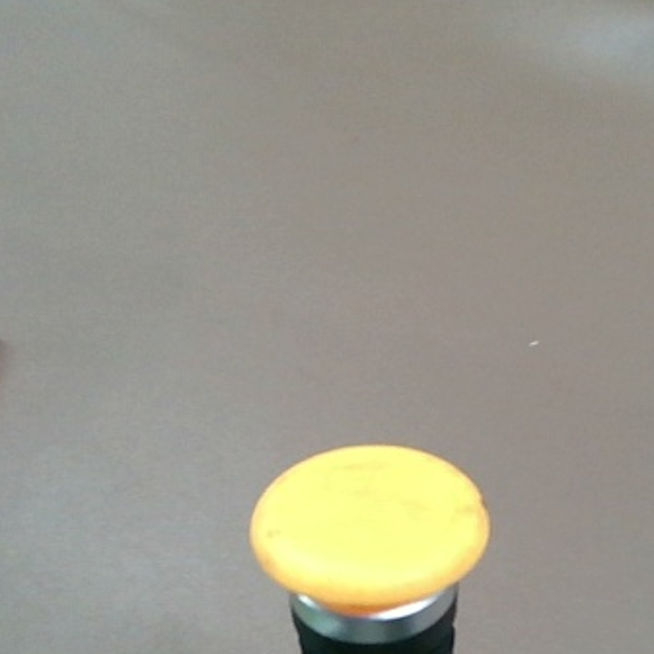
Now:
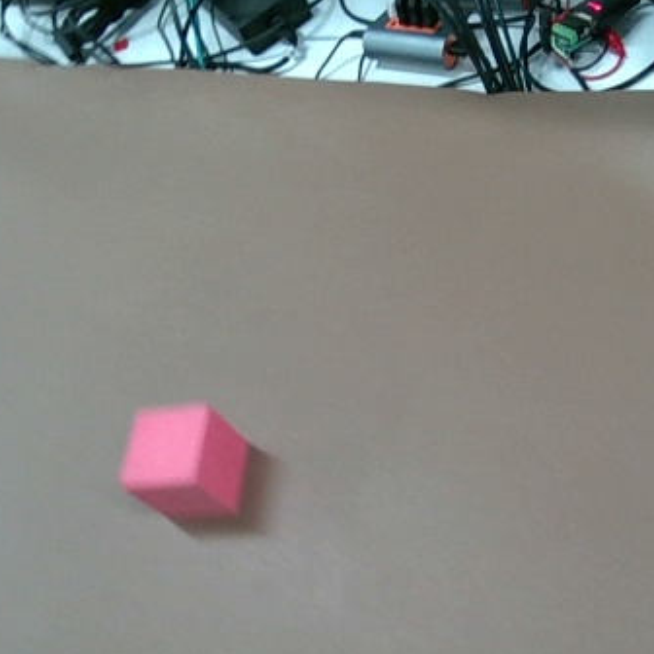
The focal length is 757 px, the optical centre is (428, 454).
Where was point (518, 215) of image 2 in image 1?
[346, 68]
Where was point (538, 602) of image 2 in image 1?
hidden
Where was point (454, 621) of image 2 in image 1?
[201, 546]
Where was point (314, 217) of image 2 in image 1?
[101, 68]
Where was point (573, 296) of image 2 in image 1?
[400, 156]
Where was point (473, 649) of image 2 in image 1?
[222, 581]
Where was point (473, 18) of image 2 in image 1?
out of view
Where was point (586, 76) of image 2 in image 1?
out of view
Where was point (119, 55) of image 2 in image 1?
out of view
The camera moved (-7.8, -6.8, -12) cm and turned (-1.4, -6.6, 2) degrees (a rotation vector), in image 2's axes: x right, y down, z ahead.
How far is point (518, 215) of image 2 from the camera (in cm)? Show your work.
Match in image 1: (346, 68)
Lens distortion: small
Without the rotation = (346, 68) rotated by (1.4, 6.6, -2) degrees = (419, 49)
Disparity in y = 49 - 215 = -166 px
Pixels from centre = 49 - 454 = -405 px
Depth = (focal length * move down - pixels from centre * move ahead) / disparity = (757 * (-6.8) - (-405) * (-12)) / (-166) = (-5147.6 - 4860) / (-166) = -10007.6 / (-166) = 60.3 cm
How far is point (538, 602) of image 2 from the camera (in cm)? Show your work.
Match in image 1: hidden, so can't triangulate
Depth ≈ 46.2 cm
